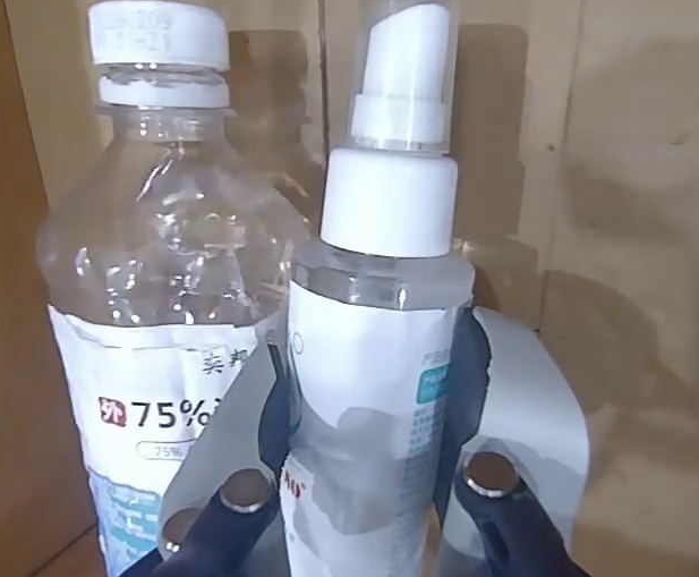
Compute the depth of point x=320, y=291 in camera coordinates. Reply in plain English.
Somewhere near 10.0 cm.
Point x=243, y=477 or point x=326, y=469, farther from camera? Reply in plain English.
Point x=326, y=469 is further away.
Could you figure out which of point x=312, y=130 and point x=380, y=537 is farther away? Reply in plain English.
That would be point x=312, y=130.
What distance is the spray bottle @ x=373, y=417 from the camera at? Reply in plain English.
Estimated at 10.0 cm.
